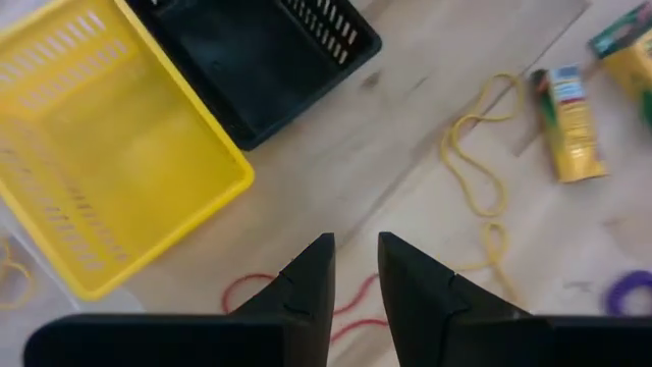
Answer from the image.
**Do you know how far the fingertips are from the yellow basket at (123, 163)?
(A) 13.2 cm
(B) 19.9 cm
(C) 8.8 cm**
(B)

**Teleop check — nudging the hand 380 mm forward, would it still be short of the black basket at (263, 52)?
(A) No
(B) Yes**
(A)

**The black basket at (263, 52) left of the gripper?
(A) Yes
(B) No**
(A)

